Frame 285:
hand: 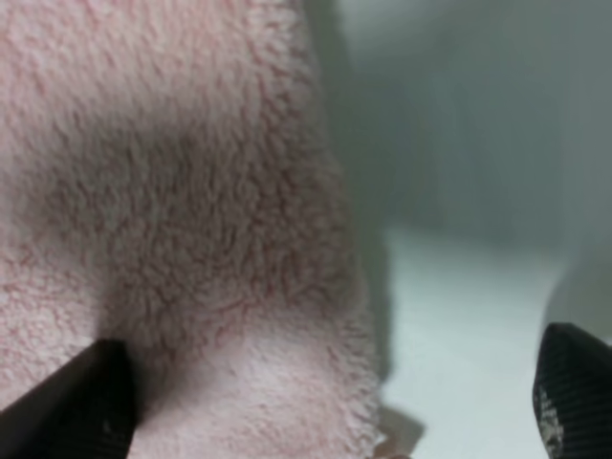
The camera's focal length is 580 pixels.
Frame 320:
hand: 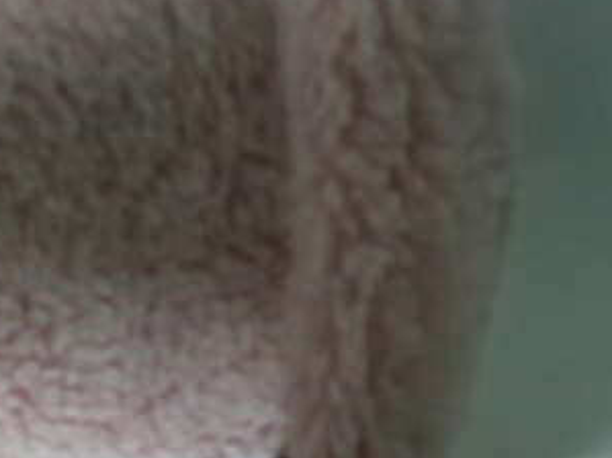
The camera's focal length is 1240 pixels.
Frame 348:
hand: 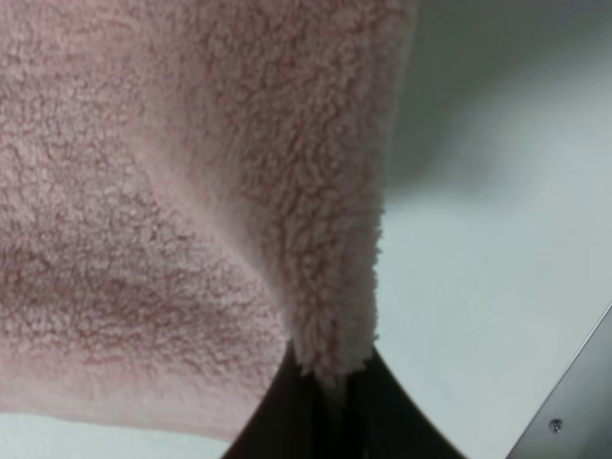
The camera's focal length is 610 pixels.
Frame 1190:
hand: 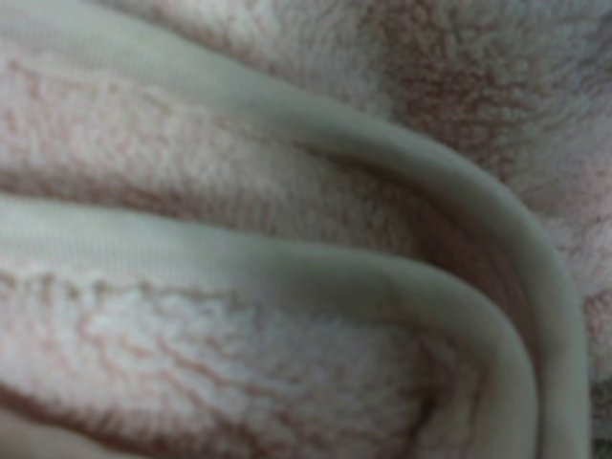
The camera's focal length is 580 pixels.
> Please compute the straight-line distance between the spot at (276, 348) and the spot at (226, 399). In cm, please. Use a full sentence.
The real-world distance between the spot at (276, 348) and the spot at (226, 399) is approximately 2.0 cm.
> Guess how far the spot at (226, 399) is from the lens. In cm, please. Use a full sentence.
From where the picture was taken, the spot at (226, 399) is about 9.4 cm away.
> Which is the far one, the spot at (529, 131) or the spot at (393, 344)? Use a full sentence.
Of the spot at (529, 131) and the spot at (393, 344), the camera is farther from the spot at (529, 131).
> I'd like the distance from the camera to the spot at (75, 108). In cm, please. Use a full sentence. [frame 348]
Relative to the camera, the spot at (75, 108) sits at a depth of 16.7 cm.
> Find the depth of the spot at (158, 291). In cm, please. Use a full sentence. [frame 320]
The distance from the camera to the spot at (158, 291) is 10.0 cm.
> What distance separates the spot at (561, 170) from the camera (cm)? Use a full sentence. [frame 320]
The spot at (561, 170) is at a depth of 11.0 cm.
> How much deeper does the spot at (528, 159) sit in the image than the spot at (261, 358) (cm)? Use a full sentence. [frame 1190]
Depth-wise, the spot at (528, 159) exceeds the spot at (261, 358) by 2.3 cm.
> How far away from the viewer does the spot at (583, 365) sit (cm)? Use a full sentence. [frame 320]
In camera coordinates, the spot at (583, 365) has a depth of 12.2 cm.
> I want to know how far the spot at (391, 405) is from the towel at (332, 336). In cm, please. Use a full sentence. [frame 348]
The real-world distance between the spot at (391, 405) and the towel at (332, 336) is approximately 1.6 cm.
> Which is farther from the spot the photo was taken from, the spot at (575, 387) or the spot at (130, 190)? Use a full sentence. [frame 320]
Between the spot at (130, 190) and the spot at (575, 387), the one that lies farther from the camera is the spot at (575, 387).
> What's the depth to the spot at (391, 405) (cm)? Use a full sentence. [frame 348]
The spot at (391, 405) lies at roughly 9.4 cm from the camera.
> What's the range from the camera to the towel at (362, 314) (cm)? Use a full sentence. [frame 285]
The distance from the camera to the towel at (362, 314) comes out to 10.6 cm.
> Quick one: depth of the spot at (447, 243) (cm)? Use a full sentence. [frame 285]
From the lens, the spot at (447, 243) is about 11.2 cm away.
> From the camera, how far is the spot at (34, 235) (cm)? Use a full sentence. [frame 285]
The range from the camera to the spot at (34, 235) is 10.1 cm.
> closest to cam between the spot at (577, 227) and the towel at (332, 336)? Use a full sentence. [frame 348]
The spot at (577, 227) and the towel at (332, 336) differ in depth, and the closer of them is the towel at (332, 336).
